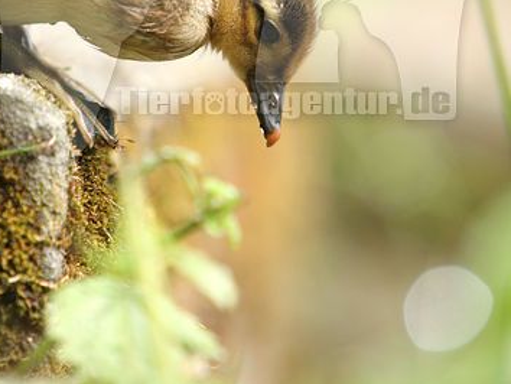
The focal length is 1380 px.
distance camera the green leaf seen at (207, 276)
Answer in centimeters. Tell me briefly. Somewhere near 25.9 centimetres.
